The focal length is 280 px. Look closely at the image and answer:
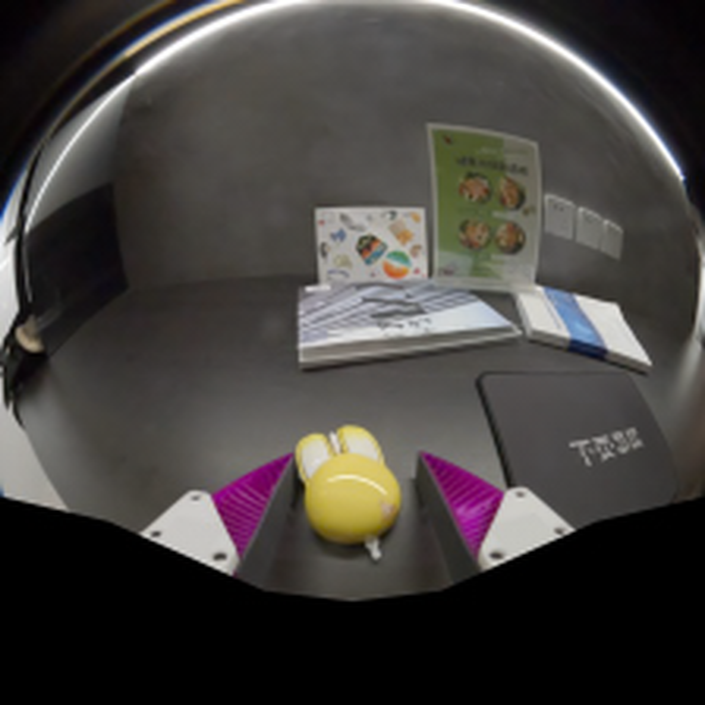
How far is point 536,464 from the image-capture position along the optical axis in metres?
0.18

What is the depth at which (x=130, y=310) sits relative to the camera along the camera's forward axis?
0.50 meters

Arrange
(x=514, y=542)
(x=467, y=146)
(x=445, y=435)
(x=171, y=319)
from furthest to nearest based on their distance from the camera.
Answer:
(x=171, y=319) → (x=467, y=146) → (x=445, y=435) → (x=514, y=542)

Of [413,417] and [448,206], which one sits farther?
[448,206]

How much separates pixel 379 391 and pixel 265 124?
0.58m

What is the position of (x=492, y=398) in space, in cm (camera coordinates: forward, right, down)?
(25.2, 14.2, 4.7)

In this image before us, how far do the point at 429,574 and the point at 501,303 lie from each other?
466 millimetres

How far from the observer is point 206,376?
29.5cm

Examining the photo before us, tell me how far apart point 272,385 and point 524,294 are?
1.514 ft

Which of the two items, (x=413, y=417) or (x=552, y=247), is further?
(x=552, y=247)

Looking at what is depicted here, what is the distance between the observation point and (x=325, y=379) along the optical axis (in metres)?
0.29

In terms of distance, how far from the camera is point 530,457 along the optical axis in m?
0.19

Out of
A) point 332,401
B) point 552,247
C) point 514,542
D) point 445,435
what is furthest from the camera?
point 552,247

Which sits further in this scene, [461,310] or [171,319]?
[171,319]

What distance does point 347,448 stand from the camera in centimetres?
16.7

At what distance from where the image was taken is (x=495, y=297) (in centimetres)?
47.8

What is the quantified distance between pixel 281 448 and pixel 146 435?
0.499 feet

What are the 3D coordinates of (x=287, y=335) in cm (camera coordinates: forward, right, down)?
(37.1, -8.9, -2.3)

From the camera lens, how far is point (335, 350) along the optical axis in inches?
12.27

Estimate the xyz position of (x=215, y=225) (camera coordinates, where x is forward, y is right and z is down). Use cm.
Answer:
(54.5, -32.7, -30.1)

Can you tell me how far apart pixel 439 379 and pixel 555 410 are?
139 mm

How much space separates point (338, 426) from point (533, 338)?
31.1 cm

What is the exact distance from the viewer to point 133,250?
0.59 m
